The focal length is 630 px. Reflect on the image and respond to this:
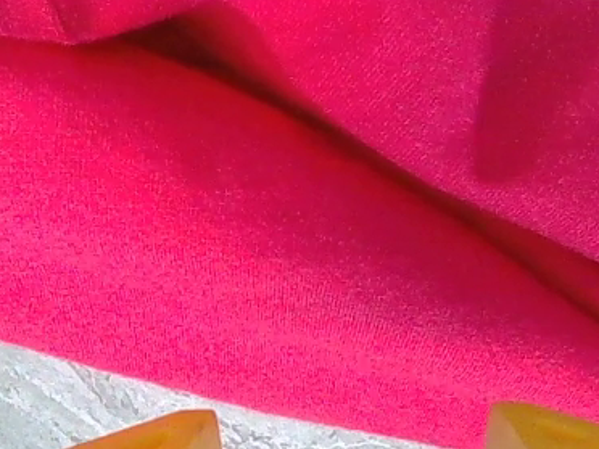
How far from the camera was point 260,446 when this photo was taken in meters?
0.21

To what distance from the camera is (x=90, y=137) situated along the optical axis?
0.10 m

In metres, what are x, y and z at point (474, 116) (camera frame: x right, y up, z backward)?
(0.027, 0.017, -0.096)

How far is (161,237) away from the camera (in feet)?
0.34

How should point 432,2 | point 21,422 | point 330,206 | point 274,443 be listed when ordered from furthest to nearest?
point 21,422, point 274,443, point 330,206, point 432,2

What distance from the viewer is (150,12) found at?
94mm

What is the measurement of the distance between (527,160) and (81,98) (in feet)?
0.23

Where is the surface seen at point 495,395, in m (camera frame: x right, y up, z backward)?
(0.039, -0.034, -0.125)

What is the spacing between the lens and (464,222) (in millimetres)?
120

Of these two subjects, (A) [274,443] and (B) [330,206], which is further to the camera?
(A) [274,443]

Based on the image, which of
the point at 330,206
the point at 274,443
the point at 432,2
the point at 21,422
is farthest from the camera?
the point at 21,422

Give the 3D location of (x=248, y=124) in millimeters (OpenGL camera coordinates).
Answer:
(-9, 17, -110)

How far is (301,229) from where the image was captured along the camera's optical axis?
0.11 m

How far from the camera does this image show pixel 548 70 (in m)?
0.10

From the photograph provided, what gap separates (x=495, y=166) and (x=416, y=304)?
0.03 metres

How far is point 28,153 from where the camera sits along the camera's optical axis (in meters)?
0.10

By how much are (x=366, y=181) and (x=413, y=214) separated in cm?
1.1

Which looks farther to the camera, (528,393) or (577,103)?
(528,393)

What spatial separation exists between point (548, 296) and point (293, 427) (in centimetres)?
10.6

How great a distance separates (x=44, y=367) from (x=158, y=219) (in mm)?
165

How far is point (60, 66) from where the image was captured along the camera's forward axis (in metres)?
0.10

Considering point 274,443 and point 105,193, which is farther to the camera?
point 274,443

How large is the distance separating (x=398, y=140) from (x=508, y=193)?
0.02 meters
